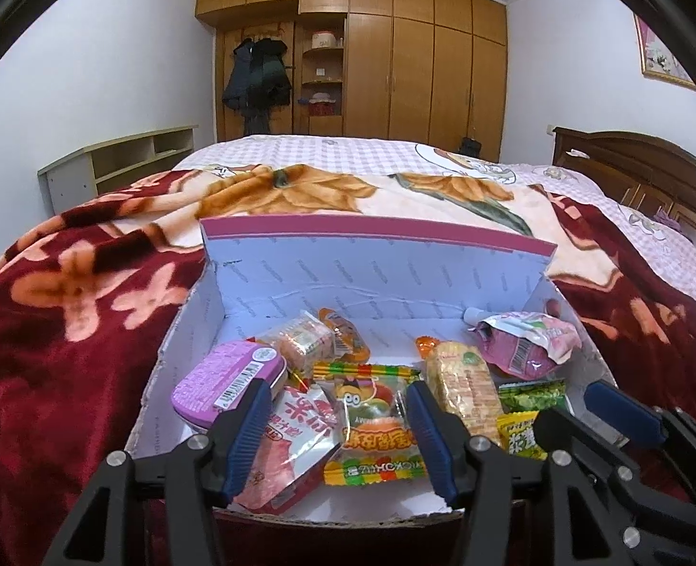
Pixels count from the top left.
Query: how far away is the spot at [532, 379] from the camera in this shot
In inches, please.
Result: approx. 6.0 in
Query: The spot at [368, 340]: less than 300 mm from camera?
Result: yes
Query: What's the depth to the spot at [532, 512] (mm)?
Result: approx. 50 mm
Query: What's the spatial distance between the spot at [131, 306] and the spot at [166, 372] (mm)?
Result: approx. 142 mm
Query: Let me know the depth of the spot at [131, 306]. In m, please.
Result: approx. 0.225 m
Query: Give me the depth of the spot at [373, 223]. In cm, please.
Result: approx. 19.3 cm
